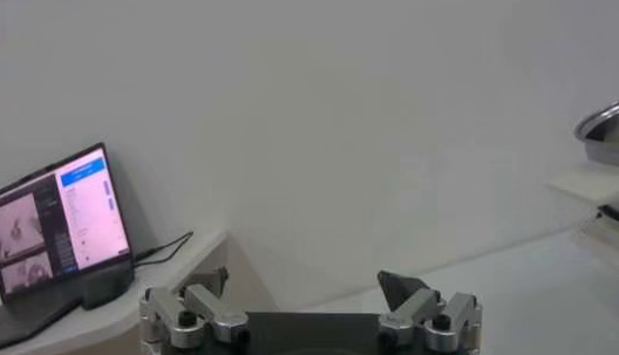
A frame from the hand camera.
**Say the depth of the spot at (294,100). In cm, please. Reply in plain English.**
About 68.2 cm.

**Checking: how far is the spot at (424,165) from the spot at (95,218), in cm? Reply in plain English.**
~62.8 cm

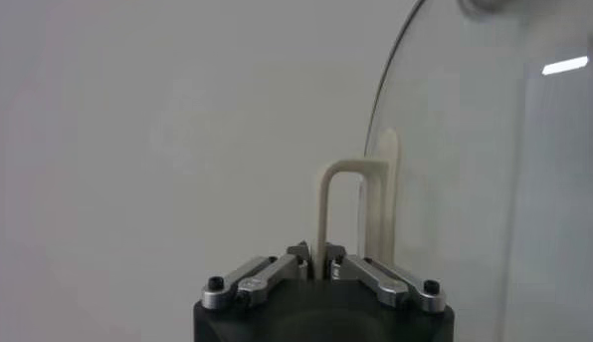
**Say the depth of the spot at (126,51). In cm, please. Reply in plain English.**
About 56.4 cm.

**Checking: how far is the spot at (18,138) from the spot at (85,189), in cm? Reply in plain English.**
~14.7 cm

